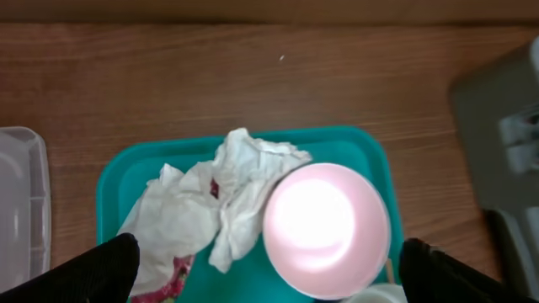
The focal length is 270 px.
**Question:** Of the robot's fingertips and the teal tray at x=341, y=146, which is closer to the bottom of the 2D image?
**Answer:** The robot's fingertips

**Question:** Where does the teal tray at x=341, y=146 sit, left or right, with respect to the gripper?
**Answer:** Right

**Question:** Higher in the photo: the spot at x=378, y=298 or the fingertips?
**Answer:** The fingertips

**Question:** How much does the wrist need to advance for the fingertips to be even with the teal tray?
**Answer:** Approx. 219 mm

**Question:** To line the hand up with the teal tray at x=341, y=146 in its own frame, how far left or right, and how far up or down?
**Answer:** Right by 83 mm, then down by 61 mm

